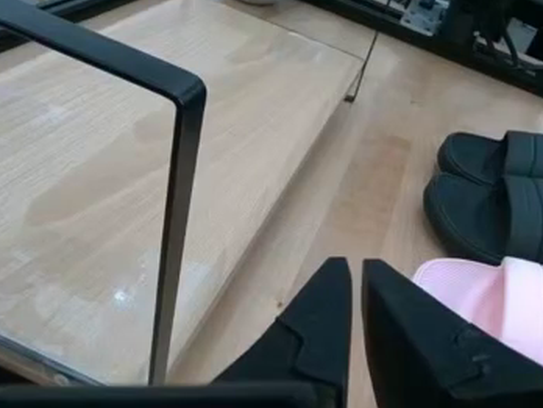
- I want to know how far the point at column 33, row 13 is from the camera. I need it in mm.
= 111
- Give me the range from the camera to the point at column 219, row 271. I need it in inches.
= 9.8
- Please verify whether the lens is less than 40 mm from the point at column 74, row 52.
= No.
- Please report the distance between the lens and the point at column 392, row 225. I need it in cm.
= 37.5
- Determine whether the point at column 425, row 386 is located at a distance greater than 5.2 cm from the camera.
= Yes.
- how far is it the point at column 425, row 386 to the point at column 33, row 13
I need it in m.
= 0.106
